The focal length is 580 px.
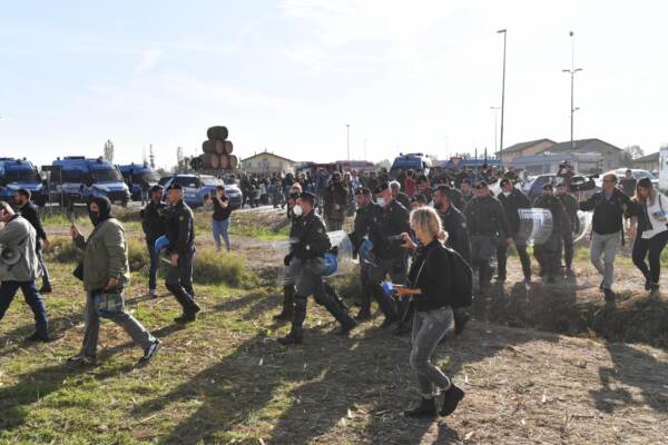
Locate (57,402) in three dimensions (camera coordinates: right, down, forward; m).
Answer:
(-2.55, 1.65, 5.38)

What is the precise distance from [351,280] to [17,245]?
565cm

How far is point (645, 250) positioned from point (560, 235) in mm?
1889

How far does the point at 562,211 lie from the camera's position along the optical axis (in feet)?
35.3

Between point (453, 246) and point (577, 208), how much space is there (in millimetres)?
5036

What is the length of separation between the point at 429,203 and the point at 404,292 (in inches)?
282

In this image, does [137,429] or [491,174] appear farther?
[491,174]

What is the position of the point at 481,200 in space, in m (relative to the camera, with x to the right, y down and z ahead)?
(2.35, -0.35, 9.30)

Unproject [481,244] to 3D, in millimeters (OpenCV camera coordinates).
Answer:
(2346, 345, 9297)

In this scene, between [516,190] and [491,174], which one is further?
[491,174]

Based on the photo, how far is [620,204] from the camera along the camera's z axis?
8.77 meters

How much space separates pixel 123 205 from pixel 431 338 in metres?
23.6

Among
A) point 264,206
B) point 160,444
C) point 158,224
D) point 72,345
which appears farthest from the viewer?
point 264,206

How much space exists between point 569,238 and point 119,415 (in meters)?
8.93

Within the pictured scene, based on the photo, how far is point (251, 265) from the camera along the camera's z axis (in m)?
12.8

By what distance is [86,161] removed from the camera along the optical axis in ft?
89.0

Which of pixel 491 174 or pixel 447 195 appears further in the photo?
pixel 491 174

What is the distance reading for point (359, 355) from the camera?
272 inches

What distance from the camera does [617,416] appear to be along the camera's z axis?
5191 mm

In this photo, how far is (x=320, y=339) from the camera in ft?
24.8

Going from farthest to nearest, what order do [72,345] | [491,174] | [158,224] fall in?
[491,174] → [158,224] → [72,345]

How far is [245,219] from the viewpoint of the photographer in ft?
72.1

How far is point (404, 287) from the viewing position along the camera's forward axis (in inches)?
197
